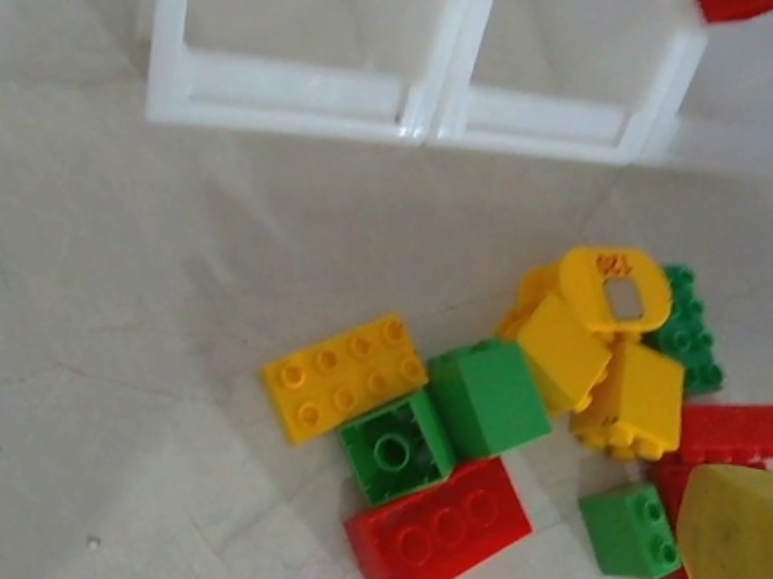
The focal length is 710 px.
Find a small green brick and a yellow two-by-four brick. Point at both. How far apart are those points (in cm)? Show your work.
Small green brick: at (630, 535), depth ≈ 27.9 cm
Yellow two-by-four brick: at (363, 368), depth ≈ 27.7 cm
Offset in the image plane ≈ 12.7 cm
Depth offset = 27.9 - 27.7 = 0.2 cm
Straight-line distance = √(offset in the image plane² + depth offset²) = √(12.7² + 0.2²) = 12.7 cm
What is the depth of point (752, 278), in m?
0.40
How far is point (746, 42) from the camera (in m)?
0.42
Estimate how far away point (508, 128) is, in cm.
32.1
